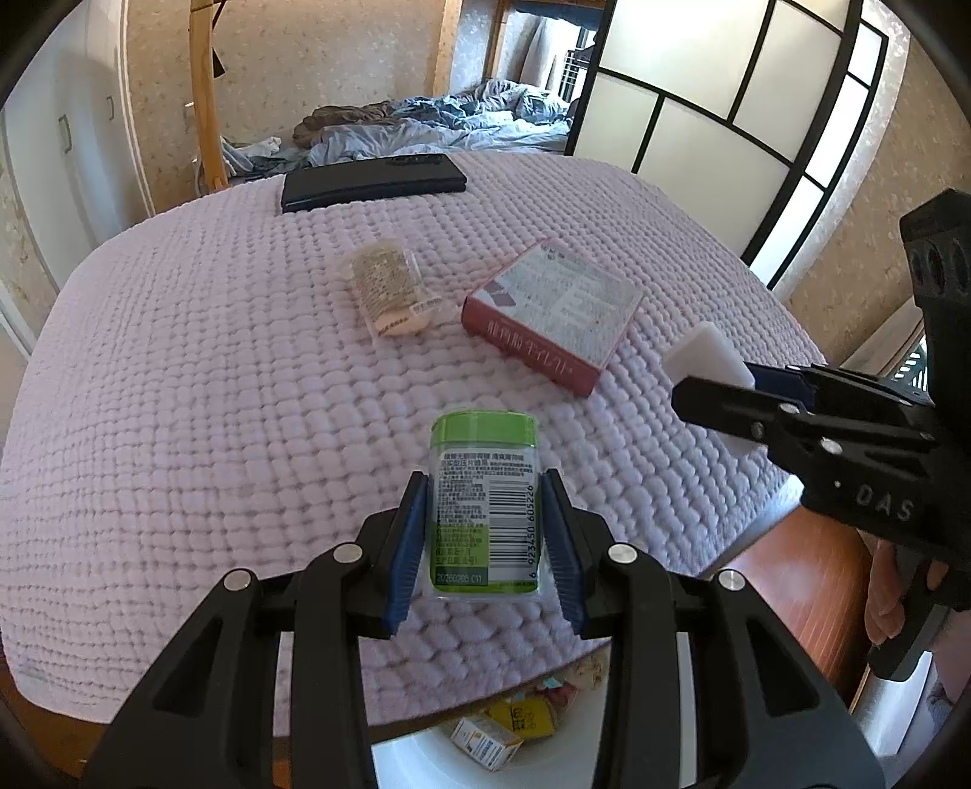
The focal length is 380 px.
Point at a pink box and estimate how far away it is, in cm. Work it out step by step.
Position in the image: (550, 313)
Opposite edges: (493, 275), (617, 345)
Span in the image = √((617 - 493)² + (345 - 275)²) = 142 px
True span ≈ 7.6 cm
Distance = focal length × true span / span in the image = 380 × 7.6 / 142 = 20.3 cm
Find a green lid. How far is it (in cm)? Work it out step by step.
Position in the image: (485, 429)
Opposite edges: (433, 428), (536, 428)
Span in the image = 536 - 433 = 103 px
True span ≈ 3.2 cm
Distance = focal length × true span / span in the image = 380 × 3.2 / 103 = 11.8 cm
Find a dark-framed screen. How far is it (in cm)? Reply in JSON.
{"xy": [729, 122], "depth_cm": 69.1}
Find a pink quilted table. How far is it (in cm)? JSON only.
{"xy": [182, 395], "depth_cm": 15.4}
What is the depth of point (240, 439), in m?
0.15
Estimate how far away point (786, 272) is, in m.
1.13
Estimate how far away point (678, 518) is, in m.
0.16
